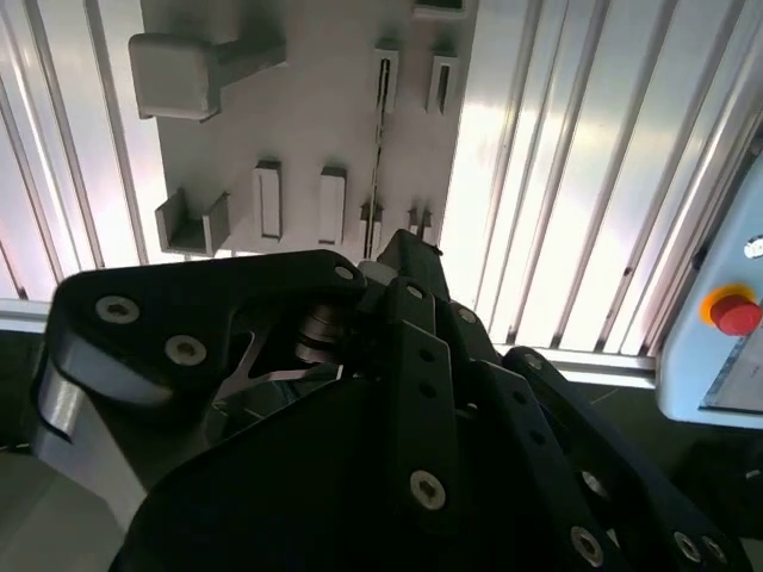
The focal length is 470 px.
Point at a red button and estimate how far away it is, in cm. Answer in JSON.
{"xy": [734, 315], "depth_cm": 33.0}
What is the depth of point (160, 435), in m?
0.072
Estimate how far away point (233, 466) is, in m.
0.065
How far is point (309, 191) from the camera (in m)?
0.345
